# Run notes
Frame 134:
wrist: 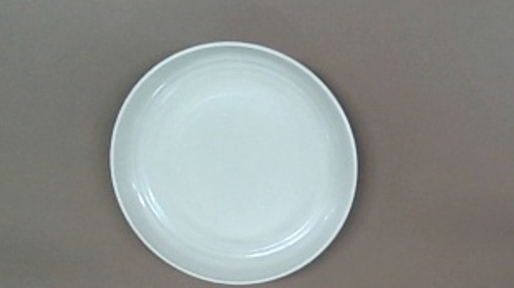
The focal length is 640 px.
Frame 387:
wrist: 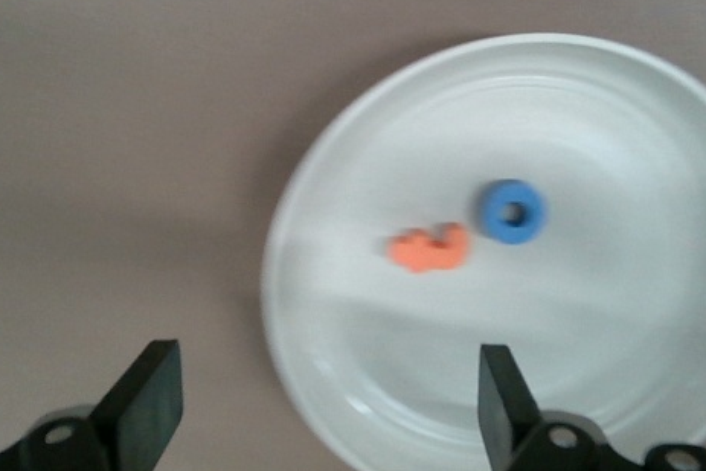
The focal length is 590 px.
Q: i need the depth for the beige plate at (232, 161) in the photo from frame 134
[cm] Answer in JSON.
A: {"result_cm": 53.6}
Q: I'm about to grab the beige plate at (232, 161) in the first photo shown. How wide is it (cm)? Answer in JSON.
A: {"result_cm": 20.1}
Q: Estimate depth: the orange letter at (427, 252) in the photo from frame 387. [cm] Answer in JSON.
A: {"result_cm": 23.7}
